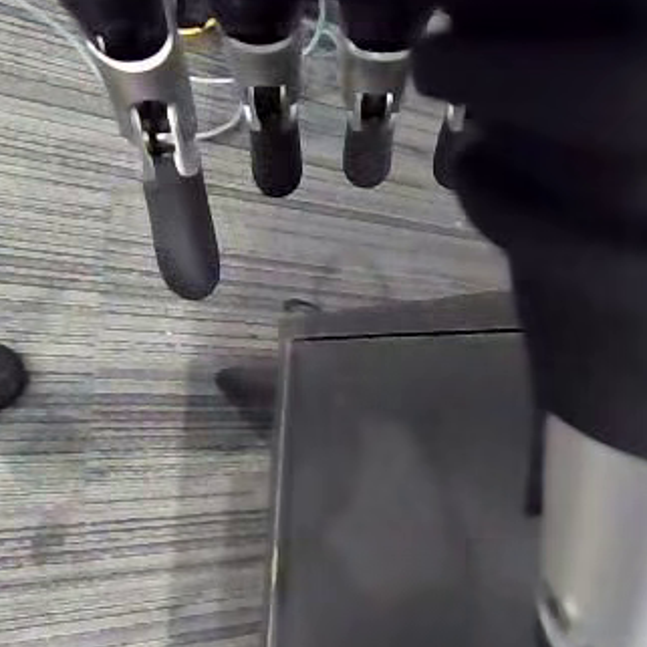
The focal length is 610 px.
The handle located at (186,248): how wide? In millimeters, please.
15 mm

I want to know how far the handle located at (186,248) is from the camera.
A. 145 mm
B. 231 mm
A

